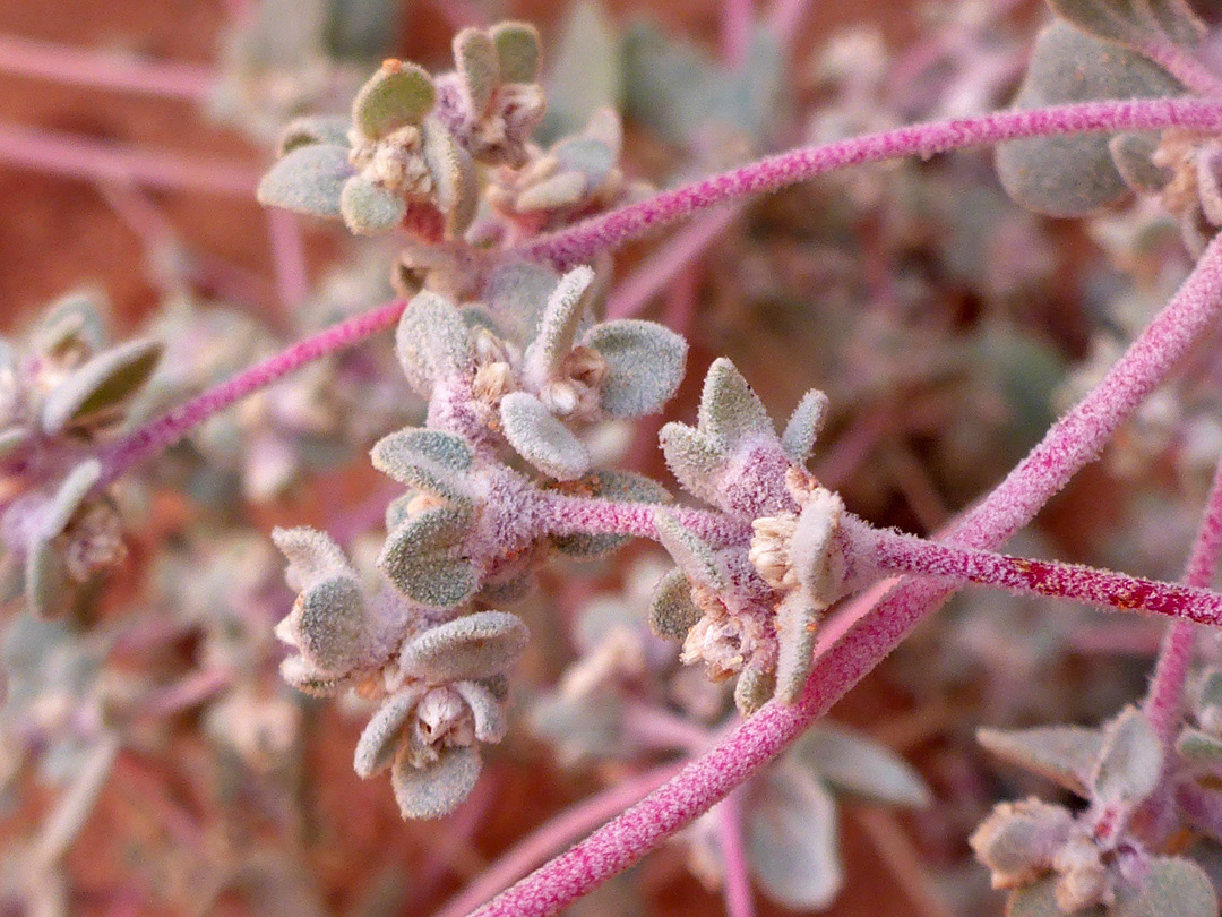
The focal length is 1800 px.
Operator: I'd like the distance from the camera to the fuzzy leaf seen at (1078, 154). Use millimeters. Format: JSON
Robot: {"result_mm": 119}
